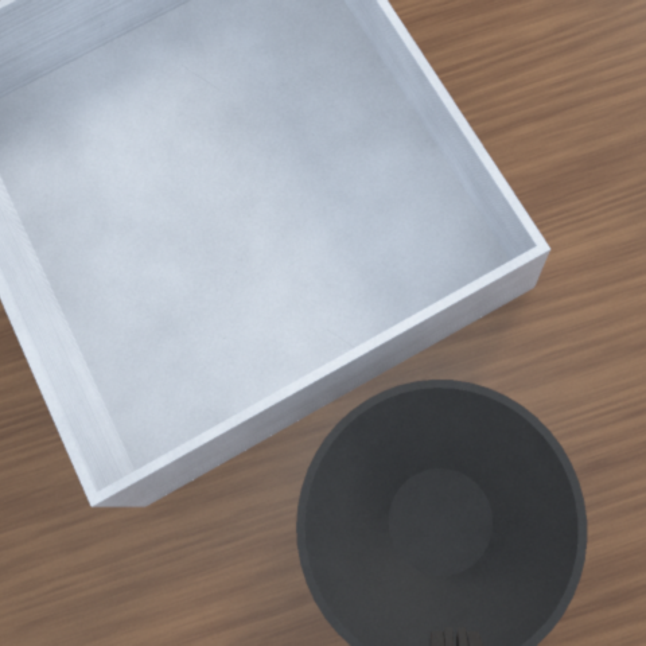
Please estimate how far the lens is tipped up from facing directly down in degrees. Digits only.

16

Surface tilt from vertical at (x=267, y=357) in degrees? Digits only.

90

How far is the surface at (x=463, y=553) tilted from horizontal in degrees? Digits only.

0

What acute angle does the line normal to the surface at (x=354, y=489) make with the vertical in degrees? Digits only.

48

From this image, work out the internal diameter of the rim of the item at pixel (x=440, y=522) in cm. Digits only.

8.0

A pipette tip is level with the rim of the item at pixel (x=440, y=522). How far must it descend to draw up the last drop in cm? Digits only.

2.7

